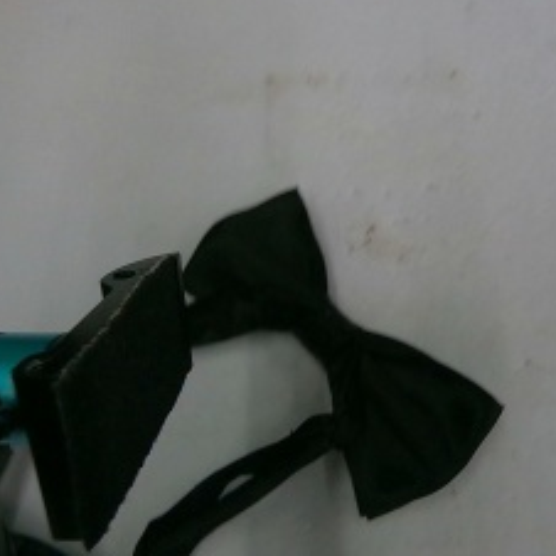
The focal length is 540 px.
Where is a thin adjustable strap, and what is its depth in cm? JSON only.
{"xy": [215, 500], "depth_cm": 13.7}
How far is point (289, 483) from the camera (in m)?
0.15
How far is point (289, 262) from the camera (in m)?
0.16
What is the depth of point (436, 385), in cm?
14.8
